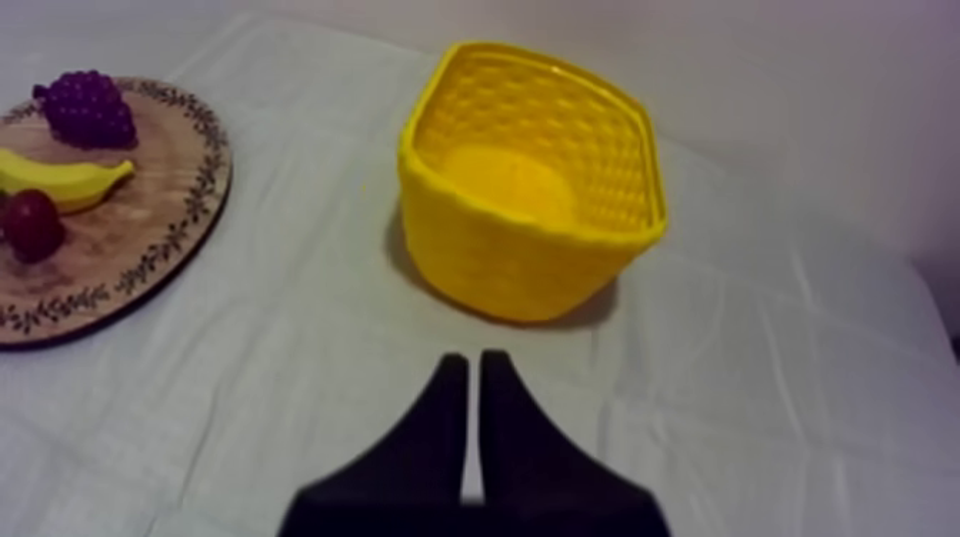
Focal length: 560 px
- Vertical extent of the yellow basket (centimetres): 10.8
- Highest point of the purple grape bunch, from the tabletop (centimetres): 4.5
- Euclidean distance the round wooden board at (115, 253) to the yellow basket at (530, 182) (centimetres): 35.5
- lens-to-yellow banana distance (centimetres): 32.6
